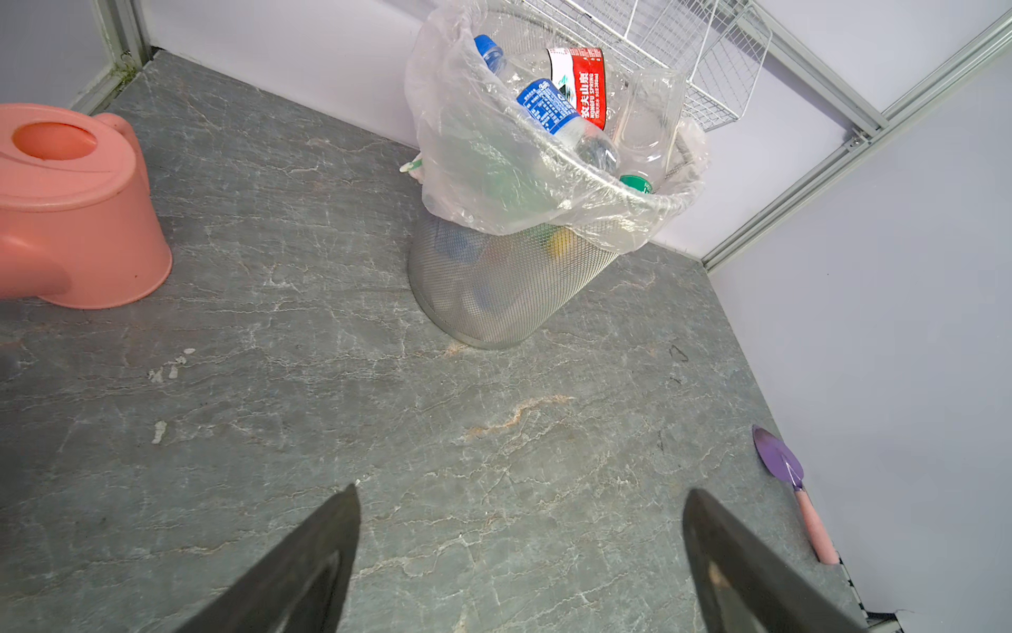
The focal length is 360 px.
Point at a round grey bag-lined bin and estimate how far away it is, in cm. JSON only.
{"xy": [490, 284], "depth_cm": 38.1}
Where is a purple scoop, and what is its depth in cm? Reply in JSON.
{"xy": [781, 462], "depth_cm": 61.4}
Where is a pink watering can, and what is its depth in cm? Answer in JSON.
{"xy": [89, 212], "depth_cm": 25.3}
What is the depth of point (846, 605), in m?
0.549
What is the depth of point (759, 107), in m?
0.655
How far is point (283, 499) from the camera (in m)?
0.303
